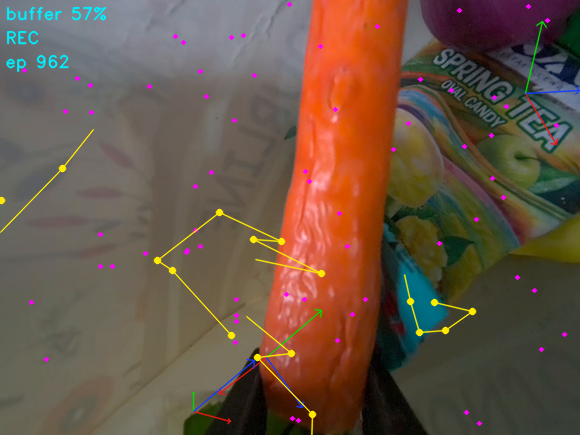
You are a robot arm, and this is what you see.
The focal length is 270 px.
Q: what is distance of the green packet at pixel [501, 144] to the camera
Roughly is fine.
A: 4 inches.
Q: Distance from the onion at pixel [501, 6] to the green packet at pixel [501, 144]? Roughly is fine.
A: 2 inches.
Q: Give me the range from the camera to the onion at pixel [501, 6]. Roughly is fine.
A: 4 inches.
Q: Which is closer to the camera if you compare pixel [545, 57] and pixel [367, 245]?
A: Pixel [367, 245].
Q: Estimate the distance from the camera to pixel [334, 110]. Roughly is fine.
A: 2 inches.
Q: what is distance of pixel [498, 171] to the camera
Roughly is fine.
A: 4 inches.
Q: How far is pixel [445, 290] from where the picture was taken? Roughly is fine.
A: 4 inches.
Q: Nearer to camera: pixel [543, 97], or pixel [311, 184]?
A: Pixel [311, 184].
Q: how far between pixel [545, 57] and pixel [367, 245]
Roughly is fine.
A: 5 inches.
